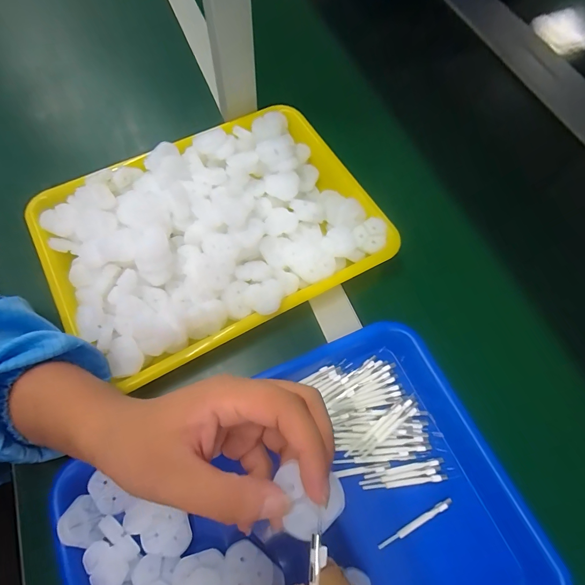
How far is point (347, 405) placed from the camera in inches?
11.74

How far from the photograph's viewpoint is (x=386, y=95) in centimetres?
89.0

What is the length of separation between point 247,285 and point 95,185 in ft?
0.669

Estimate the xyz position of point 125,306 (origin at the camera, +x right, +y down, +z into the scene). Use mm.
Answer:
(-154, 13, 309)

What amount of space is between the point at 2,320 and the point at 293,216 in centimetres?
27.1

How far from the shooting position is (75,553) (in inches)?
9.05

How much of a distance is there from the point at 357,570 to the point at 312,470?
166mm

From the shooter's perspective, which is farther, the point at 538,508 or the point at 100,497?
the point at 538,508

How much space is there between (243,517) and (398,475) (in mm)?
171

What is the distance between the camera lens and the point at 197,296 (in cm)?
32.8

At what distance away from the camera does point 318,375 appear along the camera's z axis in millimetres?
312

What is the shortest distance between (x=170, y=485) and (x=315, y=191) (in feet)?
1.122

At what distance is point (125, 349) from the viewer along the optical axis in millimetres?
297

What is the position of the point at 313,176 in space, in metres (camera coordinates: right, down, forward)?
(0.024, -0.132, 0.408)

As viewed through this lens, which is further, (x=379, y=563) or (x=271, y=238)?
(x=271, y=238)

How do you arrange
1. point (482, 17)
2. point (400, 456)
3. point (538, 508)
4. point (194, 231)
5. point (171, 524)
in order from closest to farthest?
point (171, 524) → point (400, 456) → point (194, 231) → point (538, 508) → point (482, 17)

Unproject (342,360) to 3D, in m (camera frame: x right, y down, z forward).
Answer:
(0.047, 0.064, 0.318)

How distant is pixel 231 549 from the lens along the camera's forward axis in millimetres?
238

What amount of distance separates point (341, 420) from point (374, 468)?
0.047 metres

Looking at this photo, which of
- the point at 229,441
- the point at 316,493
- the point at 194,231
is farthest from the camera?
the point at 194,231

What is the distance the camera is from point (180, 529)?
0.809 ft

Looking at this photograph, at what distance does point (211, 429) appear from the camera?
0.181 metres

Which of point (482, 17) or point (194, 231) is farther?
point (482, 17)
